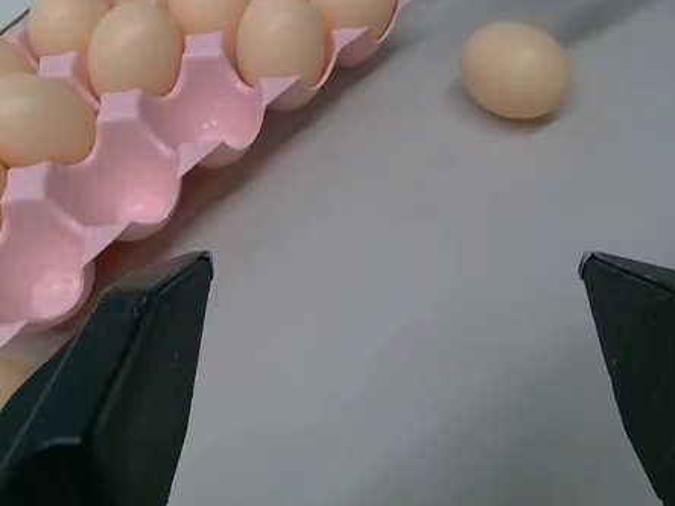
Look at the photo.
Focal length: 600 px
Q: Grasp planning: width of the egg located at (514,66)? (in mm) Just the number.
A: 43
